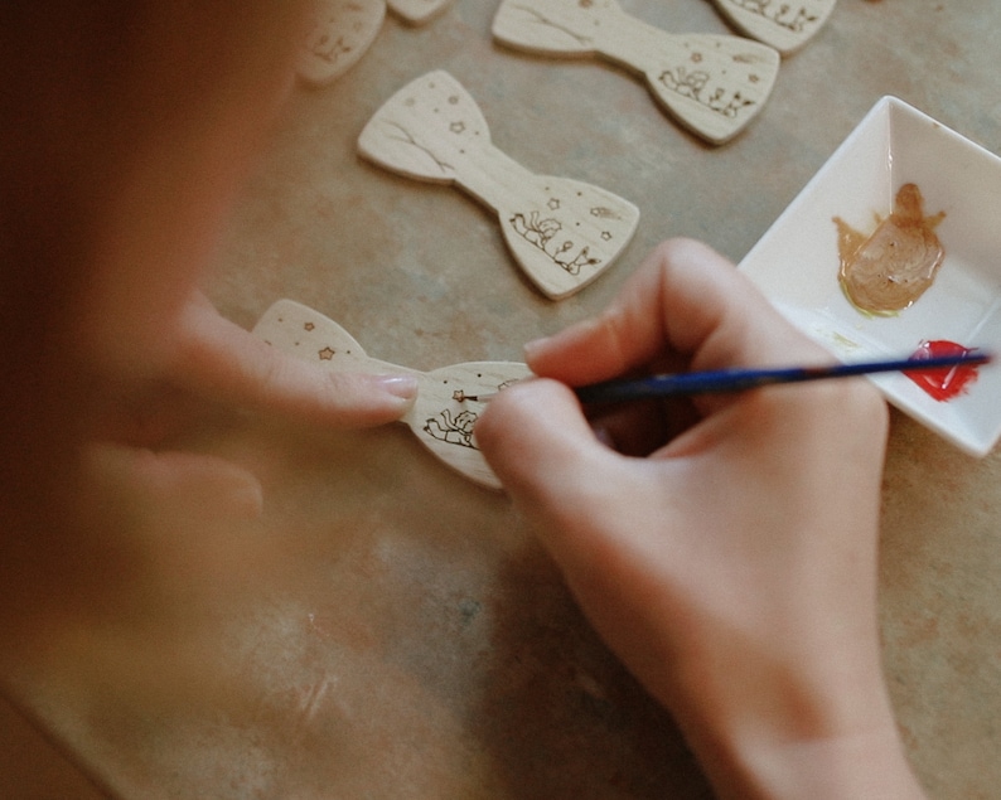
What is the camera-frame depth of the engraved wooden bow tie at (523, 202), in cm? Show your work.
Edges: (386, 100), (608, 269)
Real size across the line of sight ≈ 9.7 cm
Size in pixels = √((608 - 386)² + (269 - 100)²) = 279 px
Focal length ≈ 1680 px
Depth = focal length × real size / size in pixels = 1680 × 9.7 / 279 = 58.4 cm
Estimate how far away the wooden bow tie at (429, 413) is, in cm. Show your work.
Edges: (268, 308), (528, 378)
Real size across the line of sight ≈ 8.8 cm
Size in pixels = √((528 - 268)² + (378 - 308)²) = 269 px
Depth = focal length × real size / size in pixels = 1680 × 8.8 / 269 = 55.0 cm
